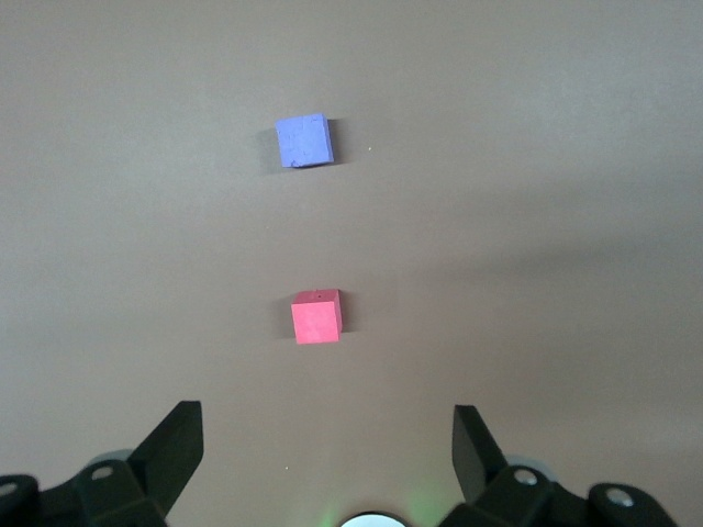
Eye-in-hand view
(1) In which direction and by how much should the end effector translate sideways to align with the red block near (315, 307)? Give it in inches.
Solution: left 1.7 in
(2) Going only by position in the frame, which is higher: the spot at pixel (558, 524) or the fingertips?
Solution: the fingertips
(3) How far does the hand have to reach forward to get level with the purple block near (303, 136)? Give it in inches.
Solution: 15.3 in
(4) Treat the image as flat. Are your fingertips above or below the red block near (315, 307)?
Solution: below
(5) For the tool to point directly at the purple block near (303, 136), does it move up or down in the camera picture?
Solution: up
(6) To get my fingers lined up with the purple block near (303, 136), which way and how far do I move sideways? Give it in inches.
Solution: left 2.2 in
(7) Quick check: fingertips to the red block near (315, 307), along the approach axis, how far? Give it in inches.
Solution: 16.5 in
